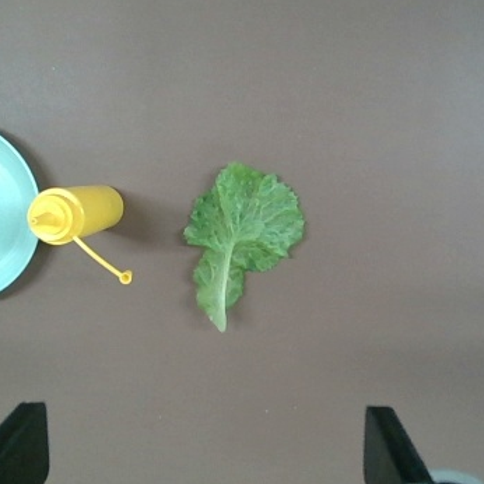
Q: need to line the fingers up with the yellow squeeze bottle, which way, left or right?
[A] left
[B] right
A: A
Q: Ignoring left-right and up-down, how far ahead of the fingers along the gripper's pointing direction is the yellow squeeze bottle?
[A] 283 millimeters
[B] 978 millimeters
[C] 526 millimeters
A: A
Q: From the wrist camera, does the green lettuce leaf show up left or right of the gripper?
[A] left
[B] right
A: B
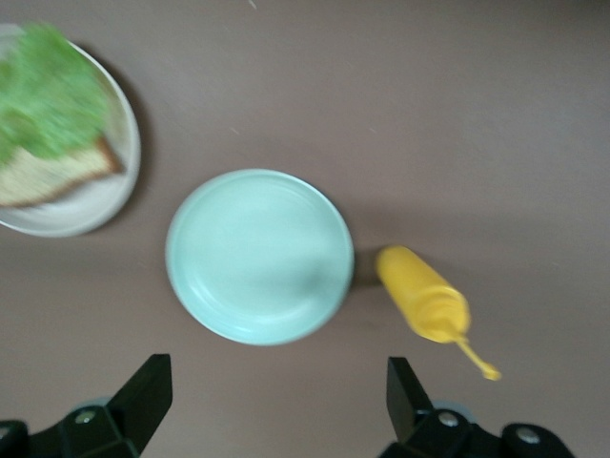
Q: need to line the fingers up with the mint-green plate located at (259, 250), which way, left or right?
[A] right
[B] left
A: B
Q: Ignoring left-right and up-down, how far ahead of the fingers along the gripper's pointing direction is the lettuce leaf located at (53, 104)?
[A] 202 millimeters
[B] 919 millimeters
[C] 430 millimeters
A: A
Q: From the wrist camera, does the lettuce leaf located at (53, 104) show up left or right of the gripper?
[A] right
[B] left
A: B
